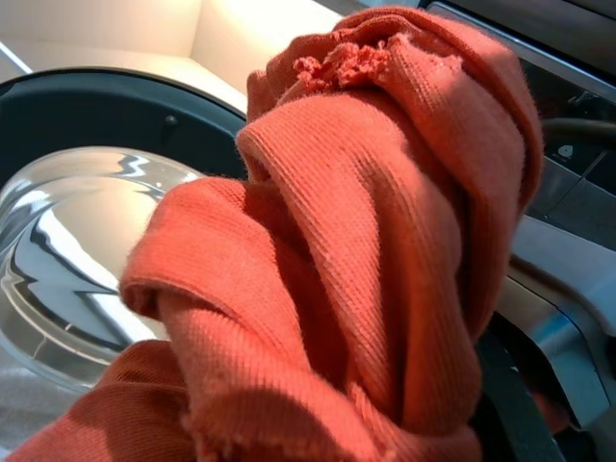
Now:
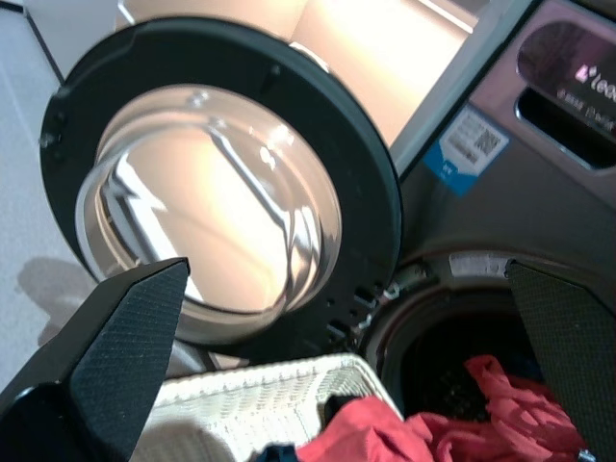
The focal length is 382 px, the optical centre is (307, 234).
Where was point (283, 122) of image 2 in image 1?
[190, 170]
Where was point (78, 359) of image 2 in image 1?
on the gripper
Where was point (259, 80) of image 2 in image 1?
[156, 136]
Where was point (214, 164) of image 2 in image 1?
[127, 226]
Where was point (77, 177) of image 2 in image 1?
out of view
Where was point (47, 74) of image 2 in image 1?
out of view
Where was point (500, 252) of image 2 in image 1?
hidden
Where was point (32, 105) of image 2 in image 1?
out of view
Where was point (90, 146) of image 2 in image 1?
out of view
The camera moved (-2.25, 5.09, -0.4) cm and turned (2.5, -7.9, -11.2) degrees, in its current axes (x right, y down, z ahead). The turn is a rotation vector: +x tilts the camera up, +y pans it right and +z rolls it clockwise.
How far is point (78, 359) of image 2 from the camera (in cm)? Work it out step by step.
In image 1: it moves with the camera, so can't triangulate
Estimated depth ≈ 6.3 cm
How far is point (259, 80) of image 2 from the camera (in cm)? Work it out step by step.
In image 1: (156, 136)
Lens distortion: small
Corrected for the turn = (156, 136) rotated by (-2.5, 7.9, 11.2) degrees = (234, 136)
Parallax in y = 136 - 80 = 56 px
Pixels from centre = 136 - 234 = -98 px
Depth = (focal length · move down - pixels from centre · move ahead) / parallax = (382 · 5.09 - (-98) · (-0.4)) / 56 = (1944.38 - 39.2) / 56 = 1905.18 / 56 = 34.0 cm
